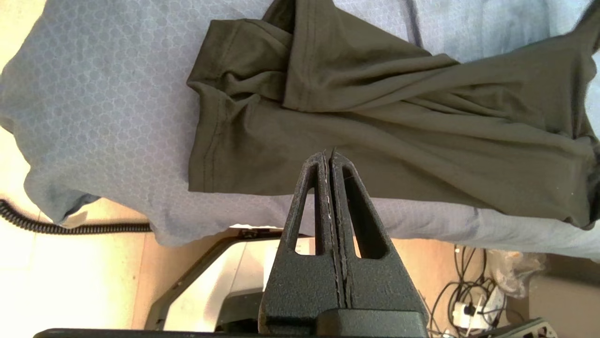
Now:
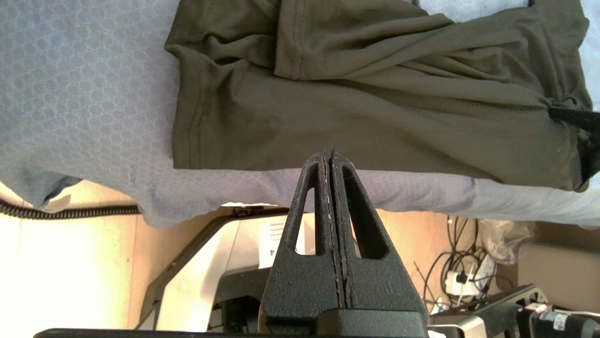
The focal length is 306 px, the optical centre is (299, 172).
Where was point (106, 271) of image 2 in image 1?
[112, 288]
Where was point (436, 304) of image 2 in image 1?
[442, 334]
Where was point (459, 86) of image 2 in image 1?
[459, 120]
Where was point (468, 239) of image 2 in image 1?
[477, 270]
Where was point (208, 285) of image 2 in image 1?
[212, 306]
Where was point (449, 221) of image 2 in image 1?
[456, 251]
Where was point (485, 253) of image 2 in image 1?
[494, 285]
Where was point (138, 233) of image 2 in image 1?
[146, 251]
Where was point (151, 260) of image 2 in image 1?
[157, 279]
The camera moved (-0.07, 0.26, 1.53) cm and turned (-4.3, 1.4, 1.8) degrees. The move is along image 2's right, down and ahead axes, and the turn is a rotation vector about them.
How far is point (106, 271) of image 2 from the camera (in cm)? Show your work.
In image 1: (112, 288)
Lens distortion: small
With the camera's turn undone = (112, 288) rotated by (4.3, -1.4, -1.8) degrees = (110, 270)
Parallax in x = 110 - 106 = 4 px, too small to triangulate
Estimated depth ≈ 65.8 cm
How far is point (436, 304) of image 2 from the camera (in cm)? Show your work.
In image 1: (442, 334)
Lens distortion: small
With the camera's turn undone = (442, 334) rotated by (4.3, -1.4, -1.8) degrees = (433, 300)
Parallax in y = 300 - 304 = -4 px, too small to triangulate
Estimated depth ≈ 125.5 cm
